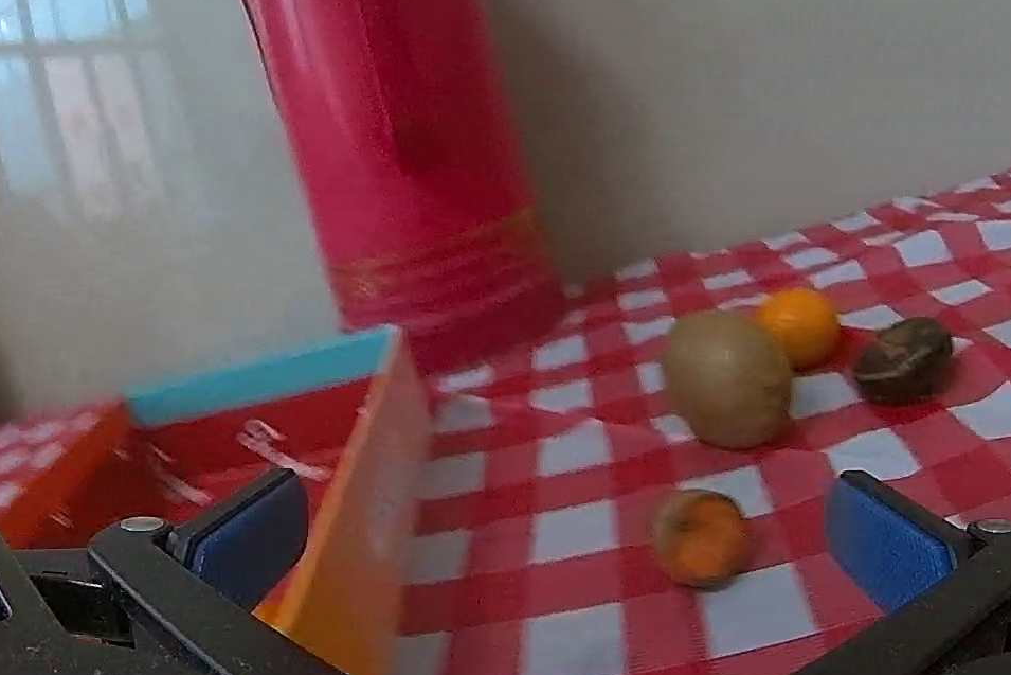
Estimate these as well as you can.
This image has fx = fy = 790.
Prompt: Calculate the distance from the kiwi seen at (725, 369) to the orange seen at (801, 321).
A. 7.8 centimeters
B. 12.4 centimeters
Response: A

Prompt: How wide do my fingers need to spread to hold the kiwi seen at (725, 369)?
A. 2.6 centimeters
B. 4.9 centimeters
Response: B

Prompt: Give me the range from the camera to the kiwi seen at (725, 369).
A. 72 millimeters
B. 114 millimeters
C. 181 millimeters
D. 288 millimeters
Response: D

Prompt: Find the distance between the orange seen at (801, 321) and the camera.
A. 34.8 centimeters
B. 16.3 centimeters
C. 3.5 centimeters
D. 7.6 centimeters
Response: A

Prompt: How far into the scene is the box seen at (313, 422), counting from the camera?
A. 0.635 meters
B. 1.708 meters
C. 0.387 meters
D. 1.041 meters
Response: C

